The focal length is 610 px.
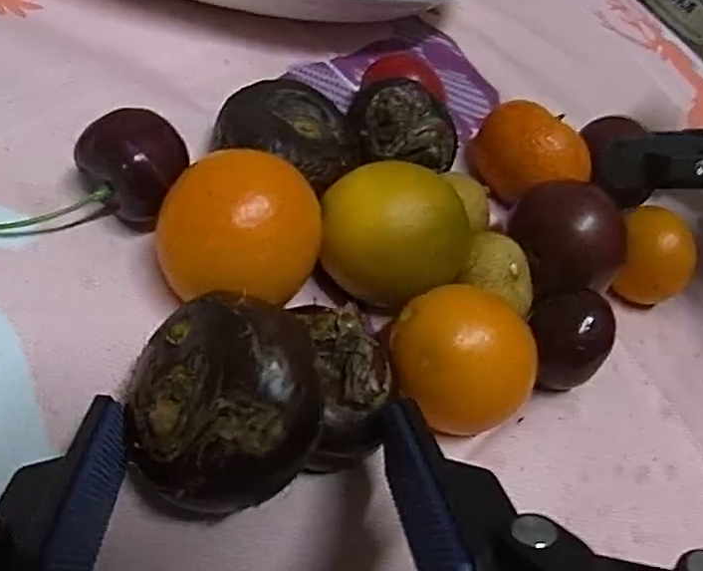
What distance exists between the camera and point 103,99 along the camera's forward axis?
165mm

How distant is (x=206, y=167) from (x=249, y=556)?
0.08 meters

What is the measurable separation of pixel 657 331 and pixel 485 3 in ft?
0.69

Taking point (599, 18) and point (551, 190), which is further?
point (599, 18)

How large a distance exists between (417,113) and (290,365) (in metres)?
0.10

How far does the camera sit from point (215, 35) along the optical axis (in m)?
0.20

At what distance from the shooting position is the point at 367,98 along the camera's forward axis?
180 millimetres

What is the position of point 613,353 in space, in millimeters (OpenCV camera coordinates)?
(89, 23, 193)

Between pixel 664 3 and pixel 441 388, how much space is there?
1447 mm

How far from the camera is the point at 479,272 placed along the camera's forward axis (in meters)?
0.16

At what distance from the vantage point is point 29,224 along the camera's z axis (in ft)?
0.44

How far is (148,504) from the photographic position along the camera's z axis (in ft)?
0.37

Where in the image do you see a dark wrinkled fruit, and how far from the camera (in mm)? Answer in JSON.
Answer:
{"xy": [222, 405], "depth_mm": 99}

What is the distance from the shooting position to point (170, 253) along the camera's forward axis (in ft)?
0.41

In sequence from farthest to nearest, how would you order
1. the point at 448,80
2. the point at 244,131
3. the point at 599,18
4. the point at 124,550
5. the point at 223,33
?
1. the point at 599,18
2. the point at 448,80
3. the point at 223,33
4. the point at 244,131
5. the point at 124,550

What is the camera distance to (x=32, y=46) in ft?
0.54

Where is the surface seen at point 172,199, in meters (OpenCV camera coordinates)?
(-0.038, -0.018, 0.127)

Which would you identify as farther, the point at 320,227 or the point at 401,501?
the point at 320,227
